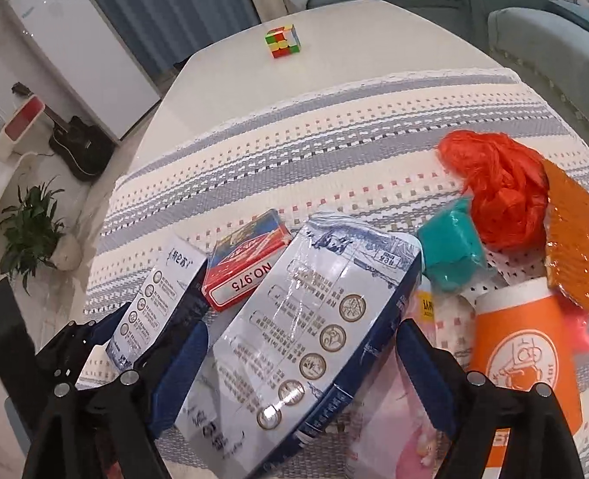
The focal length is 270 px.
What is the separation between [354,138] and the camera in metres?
0.264

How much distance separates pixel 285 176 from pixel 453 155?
0.162 meters

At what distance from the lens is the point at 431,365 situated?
2.90 inches

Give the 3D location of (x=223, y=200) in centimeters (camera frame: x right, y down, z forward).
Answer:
(-7.5, -4.1, 27.6)

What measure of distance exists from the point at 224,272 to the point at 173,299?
6.6 centimetres

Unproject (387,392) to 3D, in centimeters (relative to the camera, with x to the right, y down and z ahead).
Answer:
(4.4, 7.1, 10.6)

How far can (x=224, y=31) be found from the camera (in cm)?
151.3

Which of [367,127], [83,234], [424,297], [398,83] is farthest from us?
[83,234]

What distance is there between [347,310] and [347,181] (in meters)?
0.157

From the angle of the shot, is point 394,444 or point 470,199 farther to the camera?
point 470,199

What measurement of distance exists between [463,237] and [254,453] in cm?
15.9

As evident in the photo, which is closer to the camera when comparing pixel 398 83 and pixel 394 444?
pixel 394 444

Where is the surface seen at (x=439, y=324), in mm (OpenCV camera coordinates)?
(97, 56, 154)

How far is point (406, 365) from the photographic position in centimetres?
9.1

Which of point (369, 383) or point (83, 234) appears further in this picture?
point (83, 234)

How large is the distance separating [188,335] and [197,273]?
0.344ft

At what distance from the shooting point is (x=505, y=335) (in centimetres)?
9.7

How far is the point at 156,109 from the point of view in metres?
1.571

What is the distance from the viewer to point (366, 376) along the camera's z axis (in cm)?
10.3

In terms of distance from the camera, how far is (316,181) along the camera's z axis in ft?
0.812

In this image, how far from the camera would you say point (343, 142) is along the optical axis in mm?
266

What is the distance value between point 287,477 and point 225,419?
96 mm

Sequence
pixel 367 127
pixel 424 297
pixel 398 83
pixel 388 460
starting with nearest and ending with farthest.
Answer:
pixel 388 460, pixel 424 297, pixel 367 127, pixel 398 83
